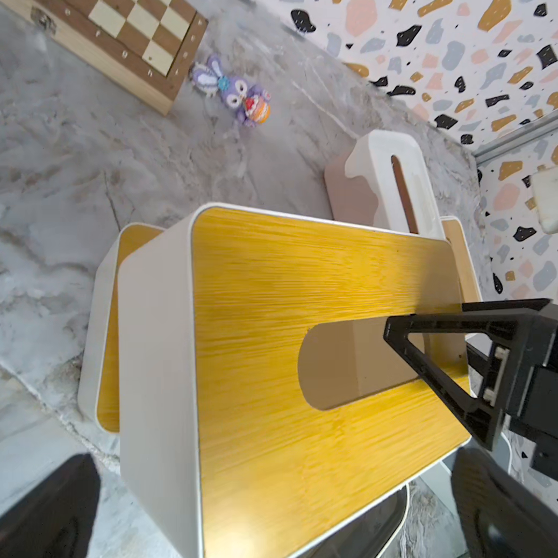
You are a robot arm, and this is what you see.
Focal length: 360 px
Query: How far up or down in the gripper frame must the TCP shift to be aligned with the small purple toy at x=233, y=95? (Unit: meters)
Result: Up: 0.063 m.
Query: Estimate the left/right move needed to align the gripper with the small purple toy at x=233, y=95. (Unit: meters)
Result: Left: 0.052 m.
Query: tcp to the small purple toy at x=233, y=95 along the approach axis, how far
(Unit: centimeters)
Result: ~39.5 cm.
